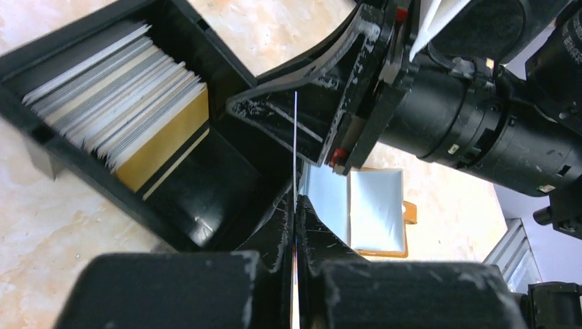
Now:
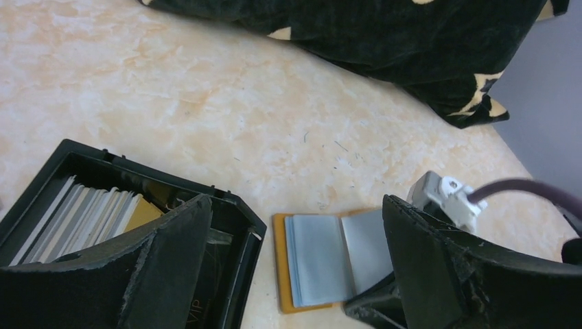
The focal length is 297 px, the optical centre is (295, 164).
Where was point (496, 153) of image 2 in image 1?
hidden
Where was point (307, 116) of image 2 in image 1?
hidden
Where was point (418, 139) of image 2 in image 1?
hidden
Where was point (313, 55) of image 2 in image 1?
out of view
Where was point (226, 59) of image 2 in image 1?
out of view
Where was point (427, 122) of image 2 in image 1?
hidden
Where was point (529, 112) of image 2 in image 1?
hidden
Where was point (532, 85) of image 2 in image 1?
hidden
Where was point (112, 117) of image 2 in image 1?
out of view
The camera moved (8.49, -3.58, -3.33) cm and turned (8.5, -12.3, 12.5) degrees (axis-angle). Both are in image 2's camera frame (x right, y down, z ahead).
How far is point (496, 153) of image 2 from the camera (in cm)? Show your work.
In image 1: hidden, so can't triangulate
Estimated depth ≈ 56.0 cm
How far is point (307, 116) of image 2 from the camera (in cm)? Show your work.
In image 1: hidden, so can't triangulate
Estimated depth ≈ 42.7 cm
